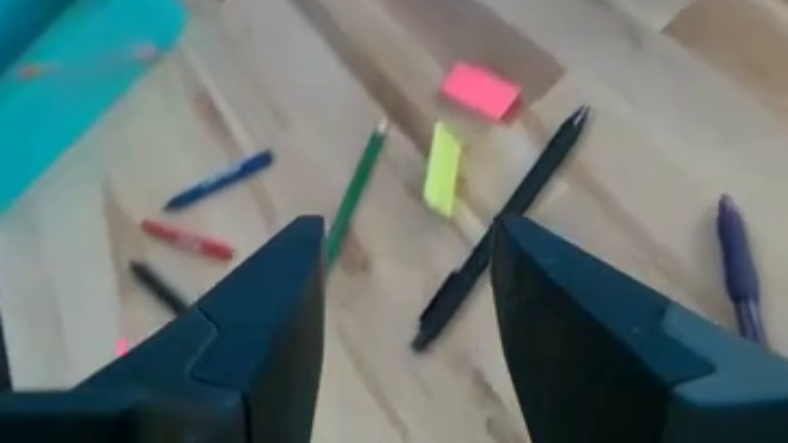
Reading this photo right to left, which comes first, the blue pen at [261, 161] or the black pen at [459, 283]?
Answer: the black pen
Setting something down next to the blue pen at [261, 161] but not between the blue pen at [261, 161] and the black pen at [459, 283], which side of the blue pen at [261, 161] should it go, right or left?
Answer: left
